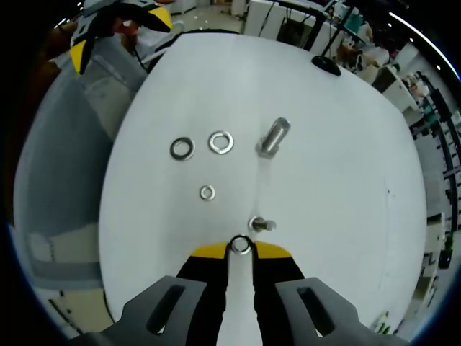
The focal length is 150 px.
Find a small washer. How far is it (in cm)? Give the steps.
Pixel: (220, 133)
Opposite edges: (208, 142), (233, 142)
Size in the image = 233 − 208 = 25 px
Actual size ≈ 3.5 cm
Depth = focal length × actual size / size in the image = 150 × 3.5 / 25 = 21.0 cm
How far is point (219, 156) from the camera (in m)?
0.206
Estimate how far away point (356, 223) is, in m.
0.200
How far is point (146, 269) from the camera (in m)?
0.150
